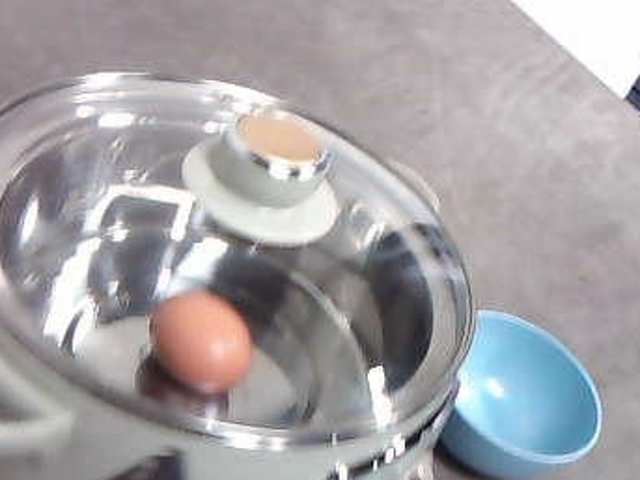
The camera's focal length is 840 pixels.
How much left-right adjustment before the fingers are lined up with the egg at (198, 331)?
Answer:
The lateral shift required before the jaws line up with the egg at (198, 331) is 118 mm left.
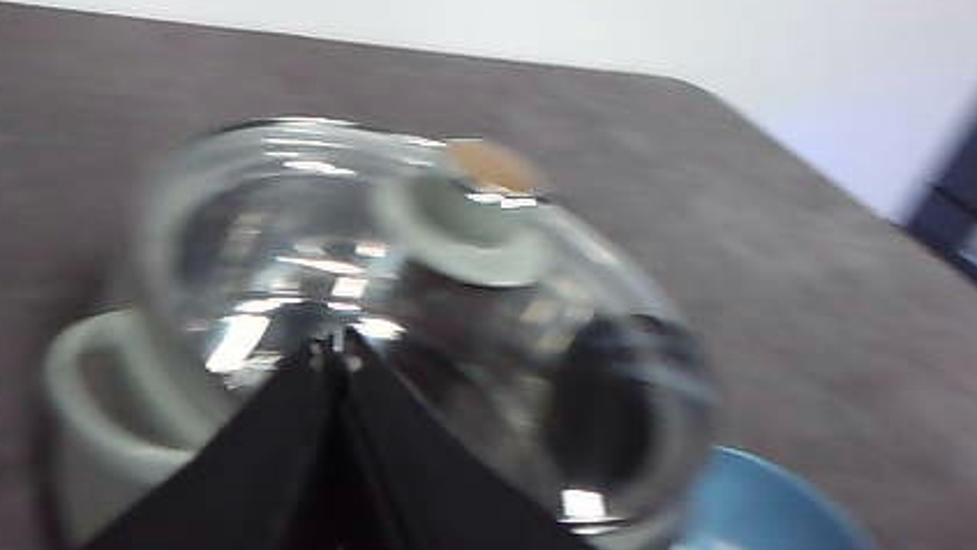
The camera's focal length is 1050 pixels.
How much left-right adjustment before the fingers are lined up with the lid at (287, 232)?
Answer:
The lateral shift required before the jaws line up with the lid at (287, 232) is 21 mm left.
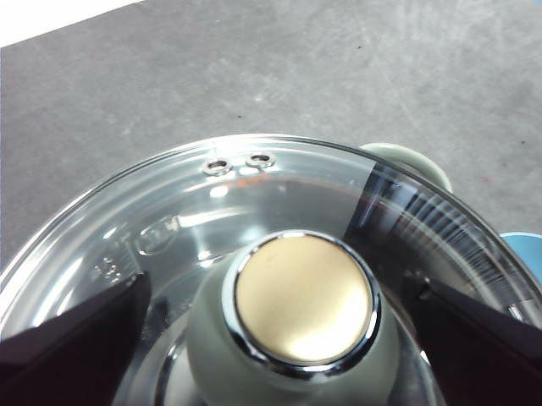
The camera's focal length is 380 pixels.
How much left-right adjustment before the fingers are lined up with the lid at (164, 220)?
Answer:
The lateral shift required before the jaws line up with the lid at (164, 220) is 60 mm left.
